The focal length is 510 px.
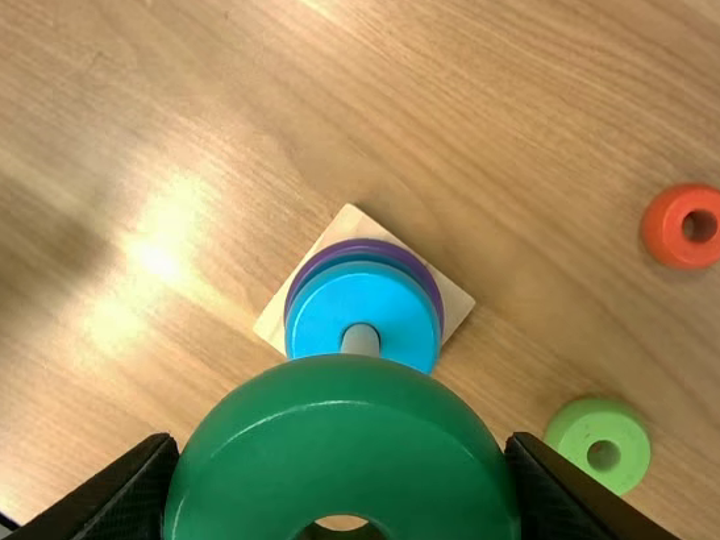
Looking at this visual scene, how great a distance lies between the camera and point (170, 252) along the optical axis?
11.01 inches

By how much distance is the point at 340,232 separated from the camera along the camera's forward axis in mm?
259

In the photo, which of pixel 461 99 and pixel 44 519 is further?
pixel 461 99

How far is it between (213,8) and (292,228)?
125 mm

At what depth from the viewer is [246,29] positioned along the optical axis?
27.0cm

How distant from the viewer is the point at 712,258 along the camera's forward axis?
10.23 inches

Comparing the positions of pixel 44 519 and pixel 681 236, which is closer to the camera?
pixel 44 519

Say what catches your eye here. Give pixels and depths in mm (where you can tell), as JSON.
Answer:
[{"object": "light green ring", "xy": [575, 440]}, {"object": "peg", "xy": [361, 340], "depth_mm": 189}, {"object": "dark green ring", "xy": [342, 419]}]

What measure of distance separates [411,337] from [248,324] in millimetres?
110

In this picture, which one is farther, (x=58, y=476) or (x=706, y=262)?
(x=58, y=476)

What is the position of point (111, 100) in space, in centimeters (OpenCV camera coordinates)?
(-13.6, -9.3, 27.3)

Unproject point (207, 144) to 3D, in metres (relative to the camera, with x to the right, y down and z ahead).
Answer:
(-0.083, -0.068, 0.275)

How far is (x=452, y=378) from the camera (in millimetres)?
285

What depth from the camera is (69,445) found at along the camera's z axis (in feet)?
0.948

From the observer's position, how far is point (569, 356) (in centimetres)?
28.4

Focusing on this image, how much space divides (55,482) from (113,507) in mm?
282

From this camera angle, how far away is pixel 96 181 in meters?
0.277

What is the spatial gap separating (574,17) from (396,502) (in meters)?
0.277
